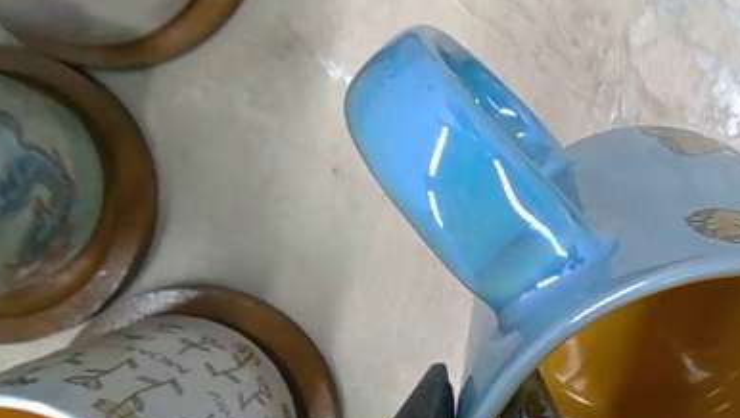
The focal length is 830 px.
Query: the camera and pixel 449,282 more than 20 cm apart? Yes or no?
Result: yes
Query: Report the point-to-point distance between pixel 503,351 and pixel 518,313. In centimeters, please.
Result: 0.6
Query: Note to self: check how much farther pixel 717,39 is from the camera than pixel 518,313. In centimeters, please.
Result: 18.2
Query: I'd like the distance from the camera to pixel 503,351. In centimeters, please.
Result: 11.0
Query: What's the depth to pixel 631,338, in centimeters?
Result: 18.0
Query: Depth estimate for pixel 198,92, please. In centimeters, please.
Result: 32.6
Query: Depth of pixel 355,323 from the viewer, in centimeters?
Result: 32.1
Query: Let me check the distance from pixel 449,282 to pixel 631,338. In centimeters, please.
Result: 13.7
